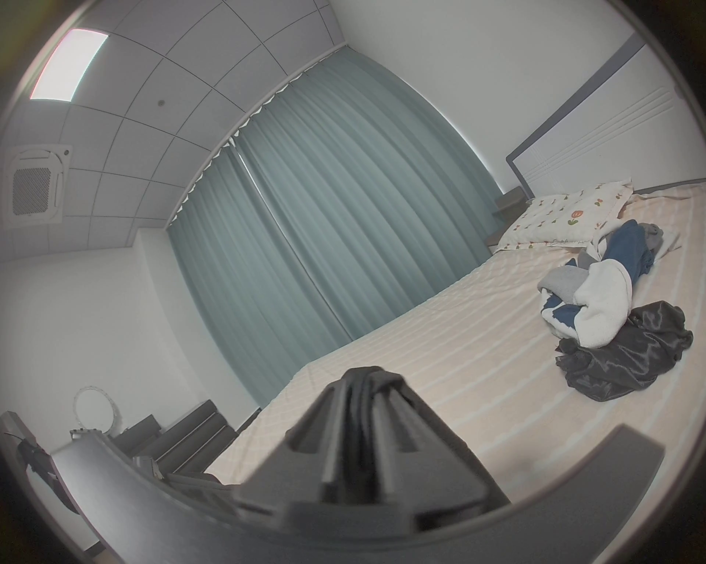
the spot at pixel (360, 170) distance from the spot at pixel (371, 315) (metres): 1.2
the spot at pixel (499, 166) → the spot at pixel (294, 340) length (metres): 2.2
the spot at pixel (294, 340) camera range (metres): 1.8
the spot at pixel (515, 322) to the spot at pixel (419, 343) straight line (metres): 0.4
depth of the spot at pixel (419, 343) (metres): 0.7
